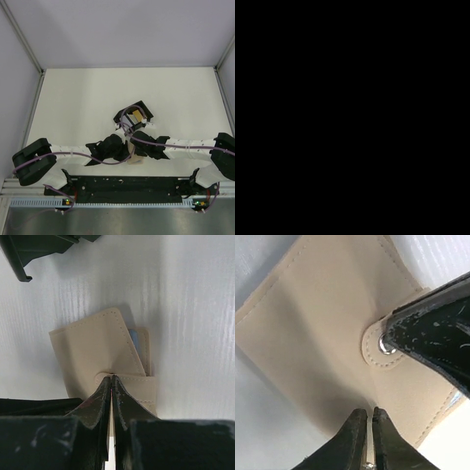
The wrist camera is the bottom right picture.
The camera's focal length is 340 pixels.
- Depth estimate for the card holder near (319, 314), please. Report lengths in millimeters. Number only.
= 142
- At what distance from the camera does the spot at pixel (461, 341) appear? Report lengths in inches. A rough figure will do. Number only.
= 4
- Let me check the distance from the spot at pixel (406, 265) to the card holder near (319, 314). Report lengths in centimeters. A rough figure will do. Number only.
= 5
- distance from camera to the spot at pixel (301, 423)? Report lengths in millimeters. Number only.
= 148
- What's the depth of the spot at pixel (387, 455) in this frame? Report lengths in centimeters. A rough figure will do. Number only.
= 9
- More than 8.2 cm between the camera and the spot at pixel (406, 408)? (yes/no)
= yes
